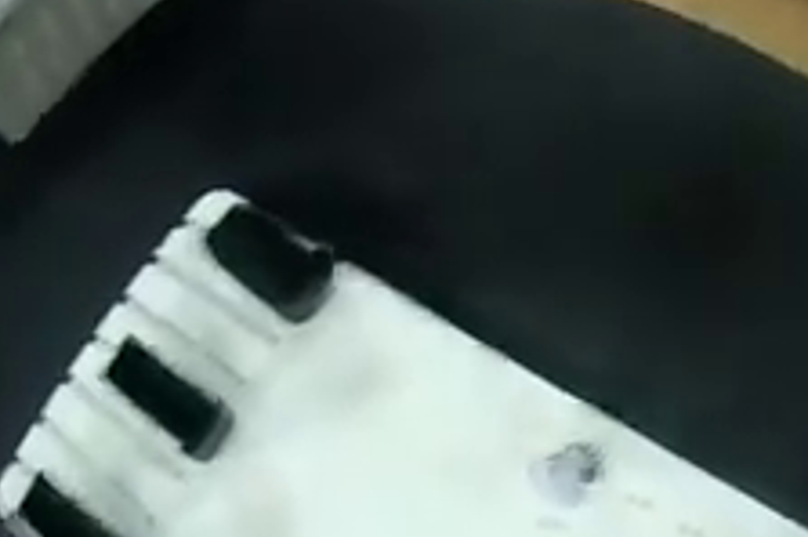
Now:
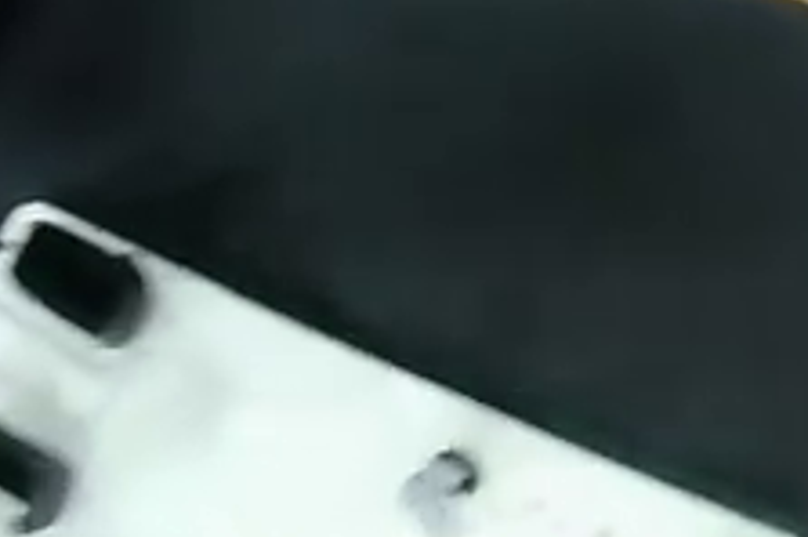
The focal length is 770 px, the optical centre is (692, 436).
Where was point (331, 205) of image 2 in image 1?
[491, 237]
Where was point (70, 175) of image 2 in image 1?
[249, 173]
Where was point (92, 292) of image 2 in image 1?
[288, 271]
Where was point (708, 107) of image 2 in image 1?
out of view
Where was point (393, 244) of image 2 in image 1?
[542, 277]
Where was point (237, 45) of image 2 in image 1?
[414, 89]
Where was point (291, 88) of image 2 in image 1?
[462, 135]
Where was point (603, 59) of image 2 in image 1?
[728, 150]
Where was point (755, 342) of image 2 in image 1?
out of view
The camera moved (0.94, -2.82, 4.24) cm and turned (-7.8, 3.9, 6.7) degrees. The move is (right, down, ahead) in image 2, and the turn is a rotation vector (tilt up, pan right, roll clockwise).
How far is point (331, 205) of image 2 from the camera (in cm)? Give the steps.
Same point in image 1: (491, 237)
Lens distortion: too large to triangulate
Depth by eye ≈ 21.5 cm
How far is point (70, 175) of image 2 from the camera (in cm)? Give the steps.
Same point in image 1: (249, 173)
Lens distortion: too large to triangulate
Depth by eye ≈ 20.0 cm
